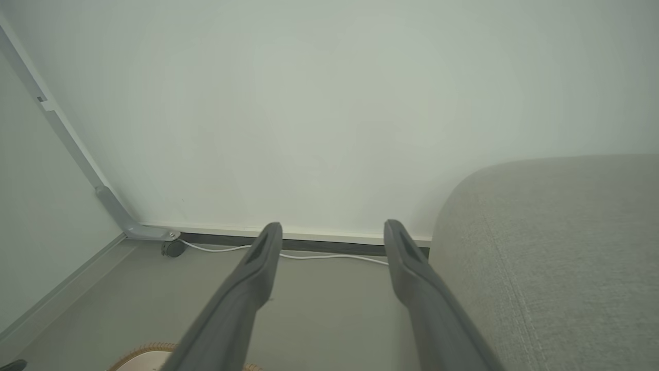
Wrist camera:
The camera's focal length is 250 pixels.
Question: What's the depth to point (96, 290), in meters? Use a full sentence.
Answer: Point (96, 290) sits 0.749 m from the camera.

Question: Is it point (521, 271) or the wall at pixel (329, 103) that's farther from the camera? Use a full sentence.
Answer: Of the pair point (521, 271) and the wall at pixel (329, 103), the one farther out is the wall at pixel (329, 103).

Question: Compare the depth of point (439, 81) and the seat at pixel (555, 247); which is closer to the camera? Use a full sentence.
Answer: Between point (439, 81) and the seat at pixel (555, 247), the one that comes first in depth is the seat at pixel (555, 247).

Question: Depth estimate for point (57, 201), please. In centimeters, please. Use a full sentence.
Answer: Relative to the camera, point (57, 201) sits at a depth of 67.5 cm.

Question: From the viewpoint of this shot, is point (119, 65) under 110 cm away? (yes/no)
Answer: yes

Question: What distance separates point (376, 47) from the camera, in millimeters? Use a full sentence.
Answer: The distance from the camera to point (376, 47) is 434 mm.

